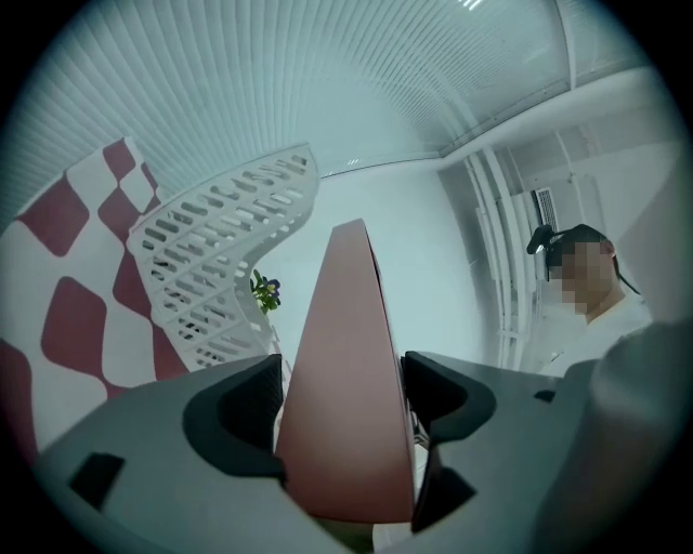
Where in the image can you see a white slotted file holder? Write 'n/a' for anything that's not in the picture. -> column 222, row 254
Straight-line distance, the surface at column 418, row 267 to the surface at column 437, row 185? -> 912 millimeters
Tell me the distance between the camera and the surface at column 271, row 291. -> 406 millimeters
